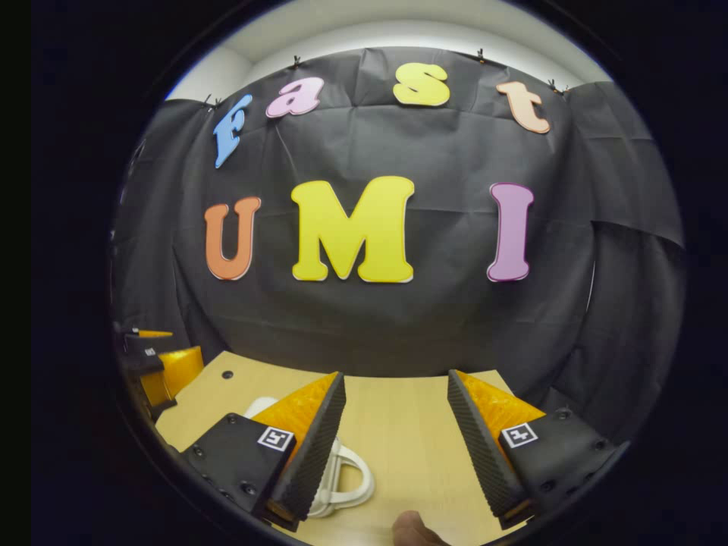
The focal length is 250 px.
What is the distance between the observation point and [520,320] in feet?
2.247

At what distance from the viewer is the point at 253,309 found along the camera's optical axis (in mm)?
791

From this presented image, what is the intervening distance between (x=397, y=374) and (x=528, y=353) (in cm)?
47.9

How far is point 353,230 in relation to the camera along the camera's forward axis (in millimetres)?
688

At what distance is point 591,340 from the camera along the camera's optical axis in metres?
0.665

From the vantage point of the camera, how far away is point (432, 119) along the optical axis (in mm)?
612

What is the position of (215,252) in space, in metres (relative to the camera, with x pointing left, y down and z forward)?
(0.549, -0.097, 0.802)

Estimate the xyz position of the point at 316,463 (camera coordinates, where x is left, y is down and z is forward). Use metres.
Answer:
(0.023, 0.086, 0.071)

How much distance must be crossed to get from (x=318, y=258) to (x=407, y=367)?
1.585 feet

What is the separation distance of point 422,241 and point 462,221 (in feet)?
0.432

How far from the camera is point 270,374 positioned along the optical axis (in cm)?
76.9

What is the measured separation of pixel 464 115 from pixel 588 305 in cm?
92.8

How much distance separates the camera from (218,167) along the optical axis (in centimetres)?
76.4

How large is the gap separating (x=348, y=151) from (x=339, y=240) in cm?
31.1

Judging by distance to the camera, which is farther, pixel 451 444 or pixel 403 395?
pixel 403 395

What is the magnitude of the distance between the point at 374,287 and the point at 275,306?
335 mm

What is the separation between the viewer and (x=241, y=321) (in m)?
0.809

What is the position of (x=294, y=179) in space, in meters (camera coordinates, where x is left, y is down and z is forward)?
(0.222, -0.337, 0.717)

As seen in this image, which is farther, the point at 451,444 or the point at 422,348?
the point at 422,348

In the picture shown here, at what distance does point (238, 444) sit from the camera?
0.060 metres
